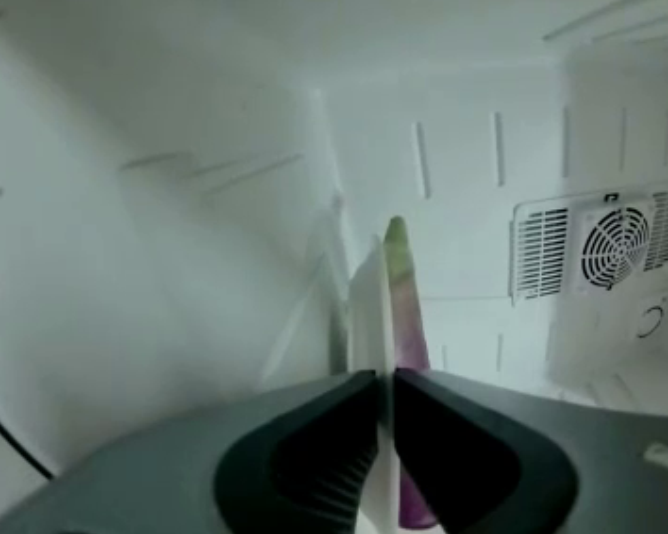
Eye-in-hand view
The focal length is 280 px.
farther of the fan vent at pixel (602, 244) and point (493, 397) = fan vent at pixel (602, 244)
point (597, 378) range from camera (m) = 0.257
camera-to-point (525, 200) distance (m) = 0.199
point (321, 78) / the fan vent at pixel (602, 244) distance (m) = 0.283
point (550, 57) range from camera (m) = 0.141
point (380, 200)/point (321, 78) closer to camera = point (321, 78)
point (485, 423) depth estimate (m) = 0.065
